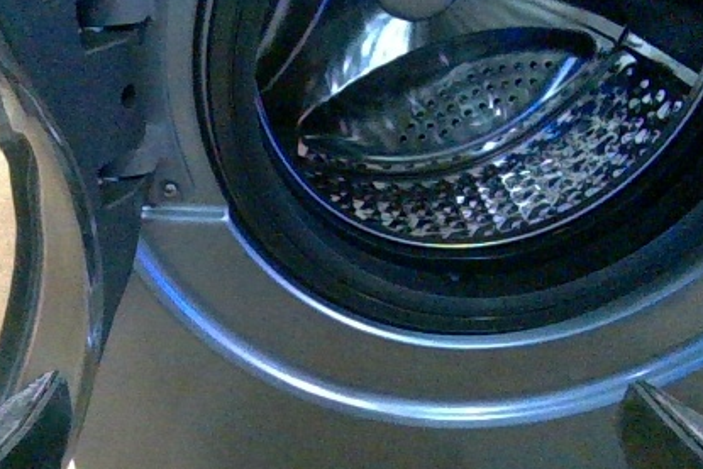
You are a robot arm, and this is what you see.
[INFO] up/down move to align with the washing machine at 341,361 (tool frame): Down by 241 mm.
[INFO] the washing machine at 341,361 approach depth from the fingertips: 324 mm.
